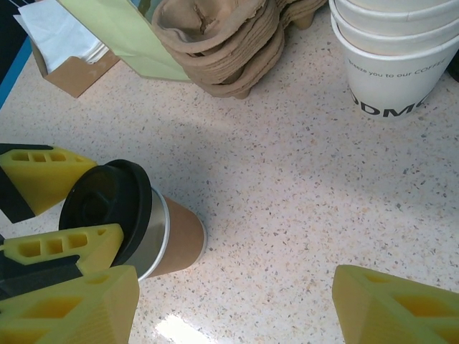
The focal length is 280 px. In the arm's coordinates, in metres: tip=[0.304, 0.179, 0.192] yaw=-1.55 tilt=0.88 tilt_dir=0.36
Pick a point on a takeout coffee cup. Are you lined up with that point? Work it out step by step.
Takeout coffee cup: pixel (165, 240)
Spot straight below the gripper: (310, 278)
Error right in the picture ≈ -0.093 m
Error up in the picture ≈ 0.028 m
Picture right, in the arm's axes = (cos(yaw), sin(yaw)) = (cos(-1.55), sin(-1.55)) = (0.021, -1.000)
Picture up, in the arm's axes = (-sin(yaw), cos(yaw)) = (1.000, 0.021)
Move = error right × picture right + error up × picture up = -0.093 × (0.021, -1.000) + 0.028 × (1.000, 0.021) = (0.026, 0.094) m
Target = tip + move = (0.304, 0.179) + (0.026, 0.094) = (0.330, 0.273) m
Distance to move = √(0.026² + 0.094²) = 0.098 m
Lined up (within 0.02 m)? 0.098 ≥ 0.02, so no
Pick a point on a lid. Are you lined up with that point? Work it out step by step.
Lid: pixel (112, 193)
Spot straight below the gripper: (310, 278)
Error right in the picture ≈ -0.116 m
Error up in the picture ≈ 0.057 m
Picture right, in the arm's axes = (cos(yaw), sin(yaw)) = (cos(-1.55), sin(-1.55)) = (0.021, -1.000)
Picture up, in the arm's axes = (-sin(yaw), cos(yaw)) = (1.000, 0.021)
Move = error right × picture right + error up × picture up = -0.116 × (0.021, -1.000) + 0.057 × (1.000, 0.021) = (0.055, 0.117) m
Target = tip + move = (0.304, 0.179) + (0.055, 0.117) = (0.359, 0.296) m
Distance to move = √(0.055² + 0.117²) = 0.129 m
Lined up (within 0.02 m)? 0.129 ≥ 0.02, so no
